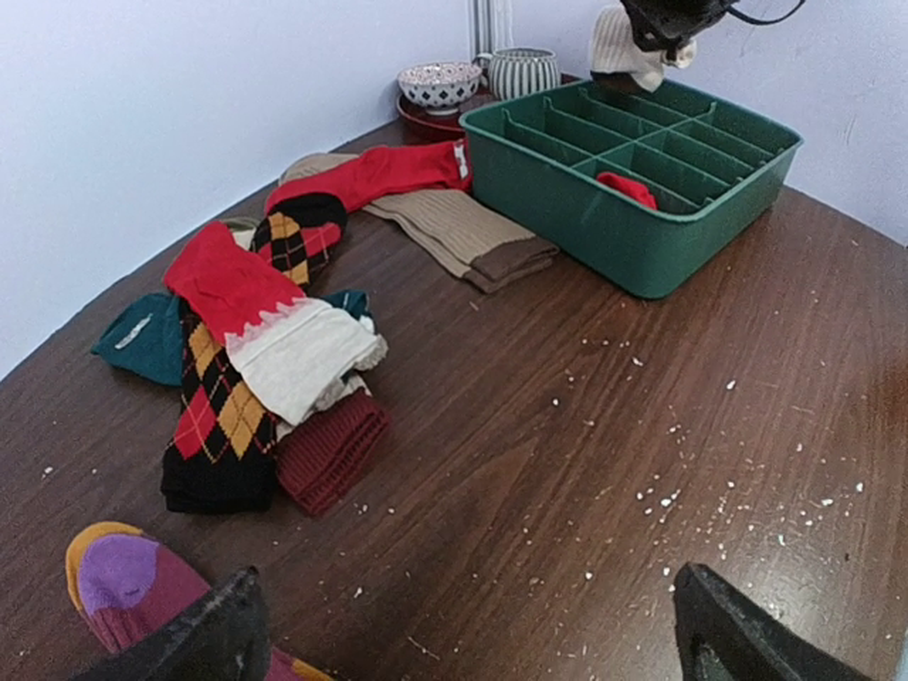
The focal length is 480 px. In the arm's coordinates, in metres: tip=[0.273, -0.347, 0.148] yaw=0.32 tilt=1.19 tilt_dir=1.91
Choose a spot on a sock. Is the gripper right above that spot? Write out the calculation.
Sock: pixel (131, 585)
Where the gripper would land: (486, 663)
Offset right in the image ~ -0.197 m
Offset up in the image ~ 0.015 m
Image right, in the arm's axes = (cos(yaw), sin(yaw)) = (cos(0.32), sin(0.32)) = (0.949, 0.315)
Image up, in the arm's axes = (-sin(yaw), cos(yaw)) = (-0.315, 0.949)
Move = offset right * image right + offset up * image up = -0.197 * (0.949, 0.315) + 0.015 * (-0.315, 0.949) = (-0.192, -0.048) m
Target = tip + move = (0.273, -0.347) + (-0.192, -0.048) = (0.081, -0.395) m
Length of the move = sqrt((-0.192)**2 + (-0.048)**2) = 0.198 m
Lined up (within 0.02 m)? 0.198 >= 0.02, so no
